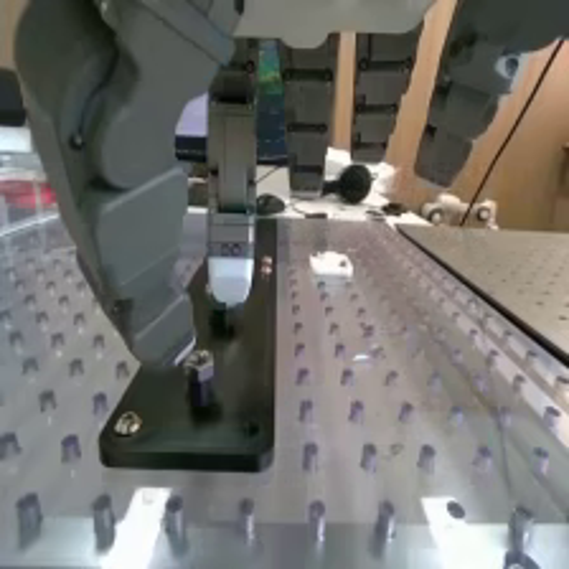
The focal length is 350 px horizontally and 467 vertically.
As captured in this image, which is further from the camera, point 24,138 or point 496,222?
point 496,222

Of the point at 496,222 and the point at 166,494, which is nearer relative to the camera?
the point at 166,494

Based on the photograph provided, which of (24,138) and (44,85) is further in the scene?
(24,138)

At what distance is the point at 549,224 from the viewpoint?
9.798 feet

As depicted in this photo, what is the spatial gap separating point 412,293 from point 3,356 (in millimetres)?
289

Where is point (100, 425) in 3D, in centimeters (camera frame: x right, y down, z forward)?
(-8.3, 4.7, 15.2)

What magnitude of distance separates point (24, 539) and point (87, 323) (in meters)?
0.13

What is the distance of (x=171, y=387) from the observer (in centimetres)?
16.3

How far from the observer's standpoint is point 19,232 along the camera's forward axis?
0.41 metres

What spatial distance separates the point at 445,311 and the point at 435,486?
161 mm

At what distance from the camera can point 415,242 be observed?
474mm

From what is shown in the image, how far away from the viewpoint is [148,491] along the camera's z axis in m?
0.13

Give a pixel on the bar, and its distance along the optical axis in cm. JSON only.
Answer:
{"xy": [242, 425], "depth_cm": 14.4}

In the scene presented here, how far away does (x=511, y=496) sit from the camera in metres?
0.13

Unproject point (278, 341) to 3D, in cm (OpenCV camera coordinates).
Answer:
(-0.6, 2.8, 22.1)

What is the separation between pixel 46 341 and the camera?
208mm

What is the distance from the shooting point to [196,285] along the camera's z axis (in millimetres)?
270

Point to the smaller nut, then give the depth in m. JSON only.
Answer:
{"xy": [199, 364], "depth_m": 0.153}

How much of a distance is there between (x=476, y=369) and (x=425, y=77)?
2.80 meters
